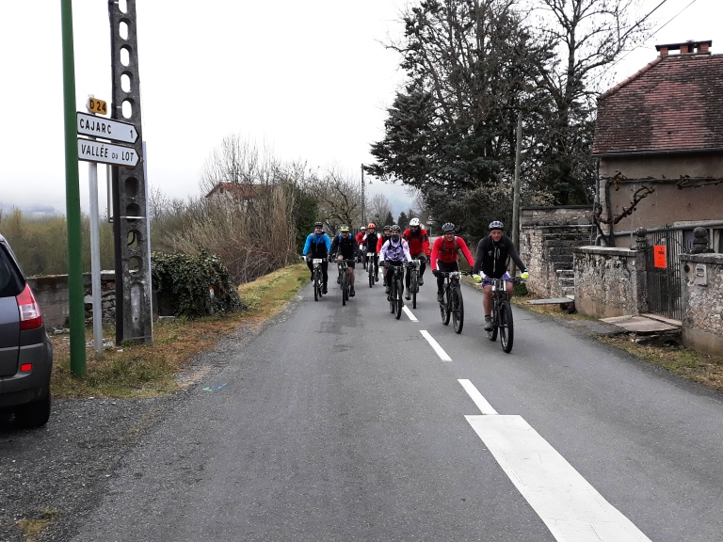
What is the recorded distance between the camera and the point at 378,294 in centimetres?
2001

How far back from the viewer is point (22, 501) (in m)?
4.29

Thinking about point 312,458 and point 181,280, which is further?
point 181,280

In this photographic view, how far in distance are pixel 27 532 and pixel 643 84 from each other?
2684 cm

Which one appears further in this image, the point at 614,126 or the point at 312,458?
the point at 614,126

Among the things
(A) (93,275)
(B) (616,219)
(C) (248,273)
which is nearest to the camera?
(A) (93,275)

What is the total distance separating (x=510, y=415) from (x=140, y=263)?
6337 millimetres

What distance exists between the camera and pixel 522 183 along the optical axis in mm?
34355

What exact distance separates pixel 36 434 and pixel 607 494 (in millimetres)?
4229

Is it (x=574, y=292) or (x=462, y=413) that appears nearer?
(x=462, y=413)

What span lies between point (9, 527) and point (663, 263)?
435 inches

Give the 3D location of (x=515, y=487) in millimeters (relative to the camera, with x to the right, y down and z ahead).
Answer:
(931, 1312, 4351)

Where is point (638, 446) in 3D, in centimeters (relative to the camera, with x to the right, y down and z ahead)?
(205, 130, 526)

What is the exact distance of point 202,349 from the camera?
10313 millimetres

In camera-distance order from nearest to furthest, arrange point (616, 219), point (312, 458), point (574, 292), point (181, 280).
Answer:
point (312, 458) < point (181, 280) < point (574, 292) < point (616, 219)

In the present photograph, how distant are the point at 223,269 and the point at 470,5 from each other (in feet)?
81.9

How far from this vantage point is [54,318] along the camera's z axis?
564 inches

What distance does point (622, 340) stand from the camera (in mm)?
11325

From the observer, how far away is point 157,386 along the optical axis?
7.75 m

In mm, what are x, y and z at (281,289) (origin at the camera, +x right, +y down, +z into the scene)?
(-2372, 551, 22060)

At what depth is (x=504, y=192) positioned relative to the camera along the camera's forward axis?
34.3 metres

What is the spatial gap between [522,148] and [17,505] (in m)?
32.4

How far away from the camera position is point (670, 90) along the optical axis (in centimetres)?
2575
